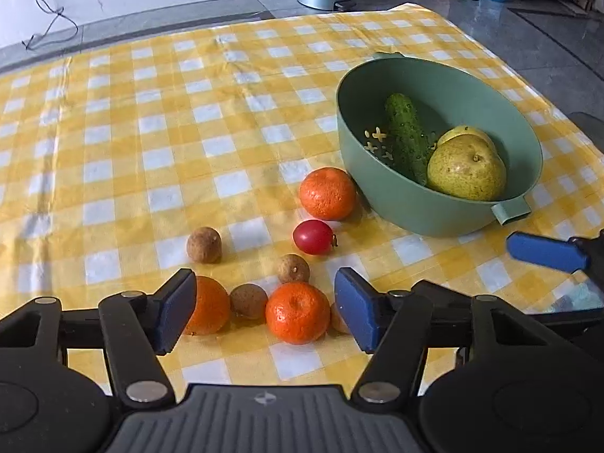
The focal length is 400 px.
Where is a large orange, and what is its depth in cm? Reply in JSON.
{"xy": [296, 308], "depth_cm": 24.1}
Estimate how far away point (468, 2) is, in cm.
188.4
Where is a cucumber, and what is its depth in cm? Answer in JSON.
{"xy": [411, 147], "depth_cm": 33.7}
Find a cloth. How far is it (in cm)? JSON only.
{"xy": [66, 179], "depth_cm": 35.7}
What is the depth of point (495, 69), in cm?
53.4
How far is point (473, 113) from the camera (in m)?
0.371
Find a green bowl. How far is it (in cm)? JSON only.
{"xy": [449, 97], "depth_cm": 38.3}
